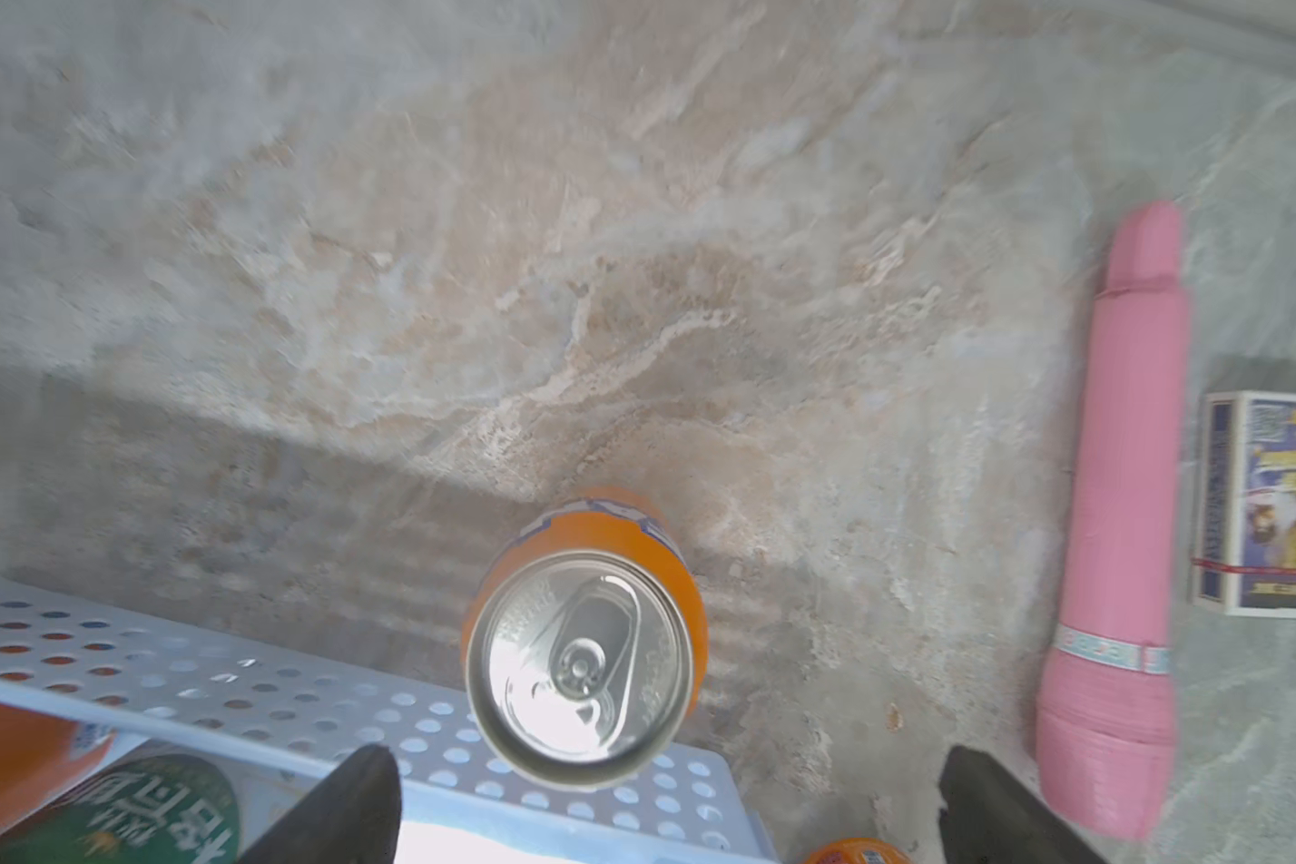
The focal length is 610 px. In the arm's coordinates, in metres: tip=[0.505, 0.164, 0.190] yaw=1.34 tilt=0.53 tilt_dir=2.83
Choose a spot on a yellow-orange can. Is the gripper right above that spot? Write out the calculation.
Yellow-orange can: at (582, 653)
Spot straight below the gripper: (662, 659)
Error right in the picture ≈ -0.020 m
Error up in the picture ≈ 0.001 m
Picture right, in the arm's axes = (cos(yaw), sin(yaw)) = (cos(1.34), sin(1.34)) = (0.229, 0.973)
Picture up, in the arm's axes = (-sin(yaw), cos(yaw)) = (-0.973, 0.229)
Move = error right × picture right + error up × picture up = -0.020 × (0.229, 0.973) + 0.001 × (-0.973, 0.229) = (-0.006, -0.019) m
Target = tip + move = (0.505, 0.164) + (-0.006, -0.019) = (0.499, 0.145) m
Distance to move = √((-0.006)² + (-0.019)²) = 0.01992 m
Lined up (within 0.02 m)? 0.01992 < 0.02, so yes
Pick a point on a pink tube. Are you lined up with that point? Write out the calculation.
Pink tube: at (1108, 721)
Spot straight below the gripper: (662, 659)
Error right in the picture ≈ 0.172 m
Error up in the picture ≈ -0.045 m
Picture right, in the arm's axes = (cos(yaw), sin(yaw)) = (cos(1.34), sin(1.34)) = (0.229, 0.973)
Picture up, in the arm's axes = (-sin(yaw), cos(yaw)) = (-0.973, 0.229)
Move = error right × picture right + error up × picture up = 0.172 × (0.229, 0.973) + (-0.045) × (-0.973, 0.229) = (0.083, 0.157) m
Target = tip + move = (0.505, 0.164) + (0.083, 0.157) = (0.588, 0.321) m
Distance to move = √(0.083² + 0.157²) = 0.178 m
Lined up (within 0.02 m)? 0.178 ≥ 0.02, so no
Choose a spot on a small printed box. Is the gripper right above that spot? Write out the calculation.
Small printed box: at (1284, 491)
Spot straight below the gripper: (662, 659)
Error right in the picture ≈ 0.265 m
Error up in the picture ≈ 0.037 m
Picture right, in the arm's axes = (cos(yaw), sin(yaw)) = (cos(1.34), sin(1.34)) = (0.229, 0.973)
Picture up, in the arm's axes = (-sin(yaw), cos(yaw)) = (-0.973, 0.229)
Move = error right × picture right + error up × picture up = 0.265 × (0.229, 0.973) + 0.037 × (-0.973, 0.229) = (0.025, 0.266) m
Target = tip + move = (0.505, 0.164) + (0.025, 0.266) = (0.530, 0.430) m
Distance to move = √(0.025² + 0.266²) = 0.267 m
Lined up (within 0.02 m)? 0.267 ≥ 0.02, so no
